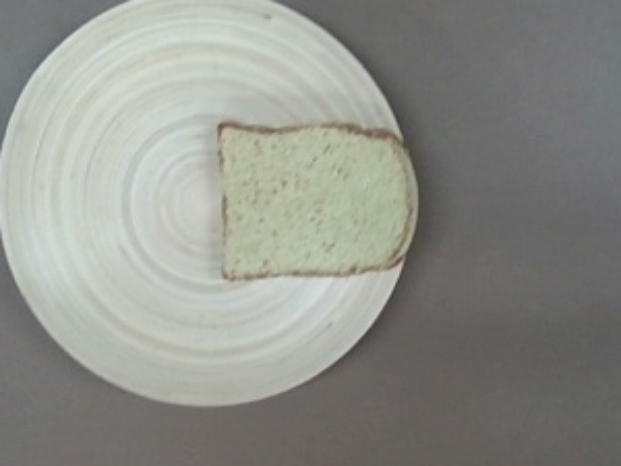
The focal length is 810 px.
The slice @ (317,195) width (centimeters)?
14.1 centimeters
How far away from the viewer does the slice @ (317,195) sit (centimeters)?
57.8 centimeters
